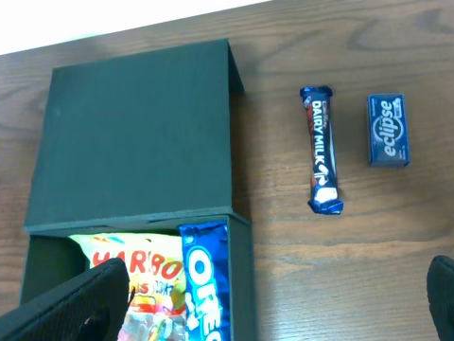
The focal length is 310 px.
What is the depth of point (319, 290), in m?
0.308
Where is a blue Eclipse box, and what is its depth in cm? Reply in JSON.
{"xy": [386, 110], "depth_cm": 32.6}
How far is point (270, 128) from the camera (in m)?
0.365
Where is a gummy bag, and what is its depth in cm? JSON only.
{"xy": [148, 251], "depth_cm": 31.0}
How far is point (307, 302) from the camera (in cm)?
30.6
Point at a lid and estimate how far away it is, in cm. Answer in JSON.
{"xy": [134, 167], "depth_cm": 28.5}
